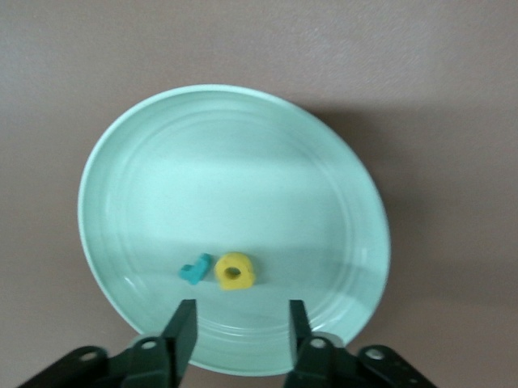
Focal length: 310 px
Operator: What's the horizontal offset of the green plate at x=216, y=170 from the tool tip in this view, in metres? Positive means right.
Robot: -0.018
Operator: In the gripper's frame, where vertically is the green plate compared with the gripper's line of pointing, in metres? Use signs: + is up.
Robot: 0.076
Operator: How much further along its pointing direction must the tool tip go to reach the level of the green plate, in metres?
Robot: 0.041
